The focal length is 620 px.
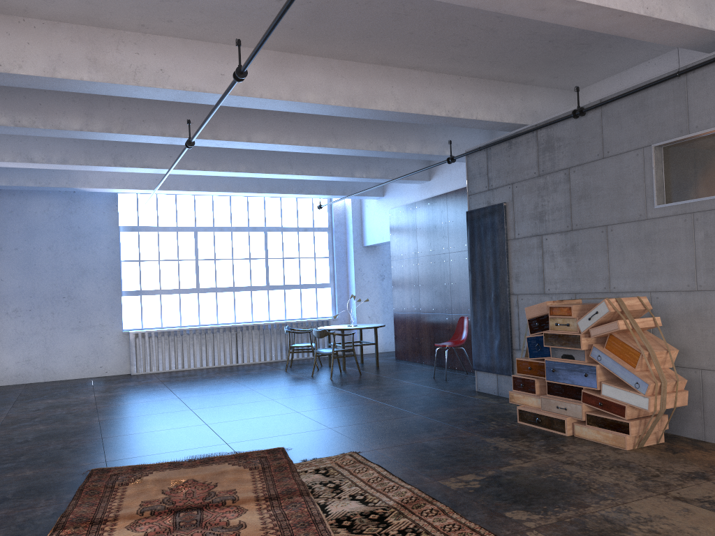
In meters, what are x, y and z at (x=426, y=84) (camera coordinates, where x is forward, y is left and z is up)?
(7.14, -0.49, 2.27)

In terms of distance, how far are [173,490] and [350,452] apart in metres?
1.54

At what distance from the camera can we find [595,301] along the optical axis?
259 inches

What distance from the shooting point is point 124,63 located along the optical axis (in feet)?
18.7

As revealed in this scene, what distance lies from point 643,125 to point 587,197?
3.15 feet

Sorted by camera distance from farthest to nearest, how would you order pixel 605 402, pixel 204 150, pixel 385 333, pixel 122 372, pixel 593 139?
pixel 385 333
pixel 122 372
pixel 204 150
pixel 593 139
pixel 605 402

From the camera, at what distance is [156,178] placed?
1128 centimetres

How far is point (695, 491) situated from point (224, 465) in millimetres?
3637

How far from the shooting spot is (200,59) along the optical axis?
6019 millimetres

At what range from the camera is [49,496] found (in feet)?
15.5

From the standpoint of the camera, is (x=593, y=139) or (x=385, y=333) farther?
(x=385, y=333)

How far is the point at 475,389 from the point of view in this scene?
871cm

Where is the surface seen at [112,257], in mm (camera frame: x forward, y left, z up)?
(12386, 5445, 488)

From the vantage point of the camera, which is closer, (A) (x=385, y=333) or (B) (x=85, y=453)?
(B) (x=85, y=453)

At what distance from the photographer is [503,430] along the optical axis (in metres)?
6.19

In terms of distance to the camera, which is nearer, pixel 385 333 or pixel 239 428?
pixel 239 428

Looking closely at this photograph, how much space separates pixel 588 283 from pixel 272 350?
8434 millimetres

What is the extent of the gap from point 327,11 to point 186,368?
9.07m

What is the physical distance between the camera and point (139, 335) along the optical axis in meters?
12.4

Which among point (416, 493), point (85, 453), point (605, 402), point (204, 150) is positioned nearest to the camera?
point (416, 493)

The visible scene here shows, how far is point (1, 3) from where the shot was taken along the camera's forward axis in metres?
5.10

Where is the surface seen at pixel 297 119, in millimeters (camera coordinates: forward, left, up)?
(8358, 1174, 2188)

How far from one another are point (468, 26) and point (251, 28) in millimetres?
2069
